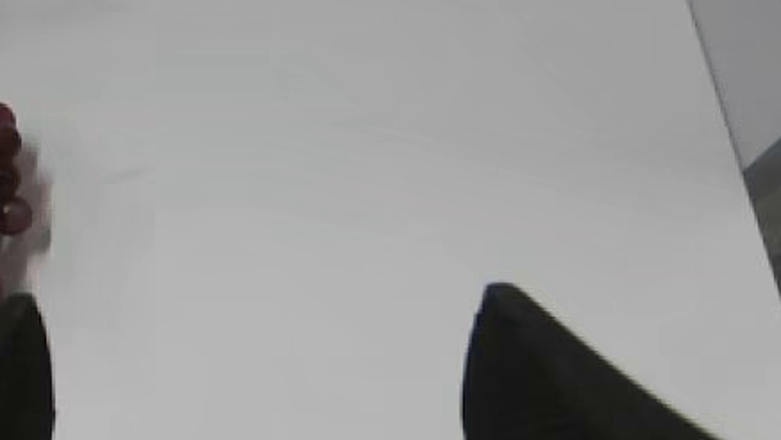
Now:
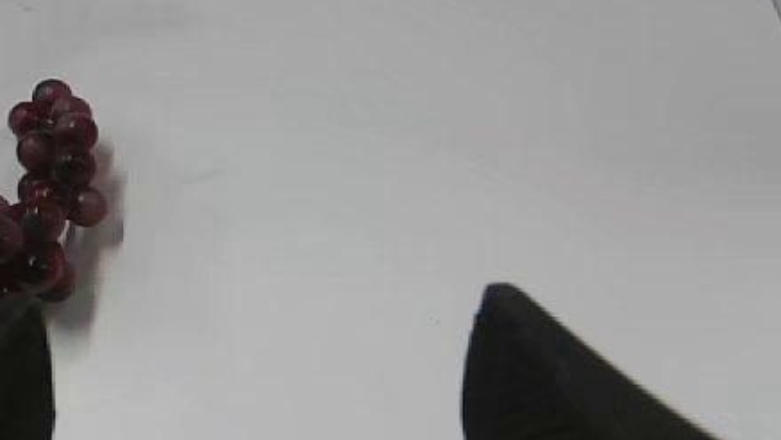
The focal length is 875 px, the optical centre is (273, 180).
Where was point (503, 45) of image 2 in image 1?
[423, 35]
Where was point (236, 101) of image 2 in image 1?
[161, 96]
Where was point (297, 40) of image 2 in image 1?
[222, 30]
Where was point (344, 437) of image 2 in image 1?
[263, 435]
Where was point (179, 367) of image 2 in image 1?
[108, 371]
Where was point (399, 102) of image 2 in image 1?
[321, 96]
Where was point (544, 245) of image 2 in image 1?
[454, 241]
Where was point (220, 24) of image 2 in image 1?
[145, 13]
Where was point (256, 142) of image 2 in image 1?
[181, 139]
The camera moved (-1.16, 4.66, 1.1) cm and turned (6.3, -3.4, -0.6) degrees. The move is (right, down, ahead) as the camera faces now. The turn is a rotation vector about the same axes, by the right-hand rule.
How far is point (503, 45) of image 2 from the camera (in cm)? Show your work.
Same point in image 1: (423, 35)
Lens distortion: small
Without the rotation = (423, 35) rotated by (-6.3, 3.4, 0.6) degrees = (476, 133)
Shift in y = 133 − 45 = 88 px
Pixels from centre = 133 − 180 = -47 px
Depth = (focal length × move down − pixels from centre × move ahead) ÷ shift = (875 × 4.66 − (-47) × 1.1) ÷ 88 = (4077.5 − (-51.7)) ÷ 88 = 4129.2 ÷ 88 = 46.9 cm
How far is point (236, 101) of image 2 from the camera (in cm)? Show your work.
Same point in image 1: (161, 96)
Lens distortion: small
Without the rotation = (161, 96) rotated by (-6.3, 3.4, 0.6) degrees = (214, 192)
Shift in y = 192 − 101 = 91 px
Pixels from centre = 192 − 180 = 12 px
Depth = (focal length × move down − pixels from centre × move ahead) ÷ shift = (875 × 4.66 − 12 × 1.1) ÷ 91 = (4077.5 − 13.2) ÷ 91 = 4064.3 ÷ 91 = 44.7 cm
